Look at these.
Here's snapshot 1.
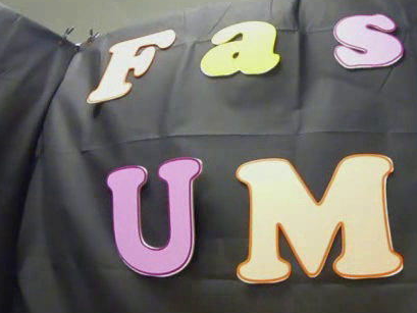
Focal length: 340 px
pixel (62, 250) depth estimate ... 893 mm
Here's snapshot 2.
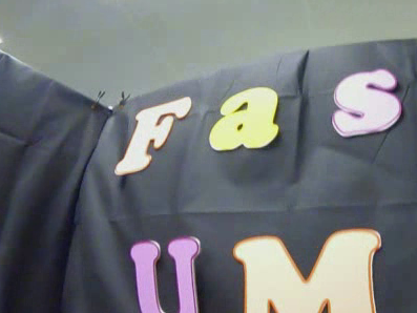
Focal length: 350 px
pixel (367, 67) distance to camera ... 893 mm
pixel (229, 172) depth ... 936 mm
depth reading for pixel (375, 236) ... 626 mm
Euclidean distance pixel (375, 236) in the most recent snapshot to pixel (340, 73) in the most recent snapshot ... 577 mm
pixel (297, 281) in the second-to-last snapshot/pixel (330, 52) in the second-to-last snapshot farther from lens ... Pixel (330, 52) in the second-to-last snapshot
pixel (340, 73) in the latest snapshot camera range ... 936 mm
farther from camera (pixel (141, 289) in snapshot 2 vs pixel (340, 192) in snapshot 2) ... Pixel (141, 289) in snapshot 2
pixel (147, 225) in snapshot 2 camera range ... 1006 mm
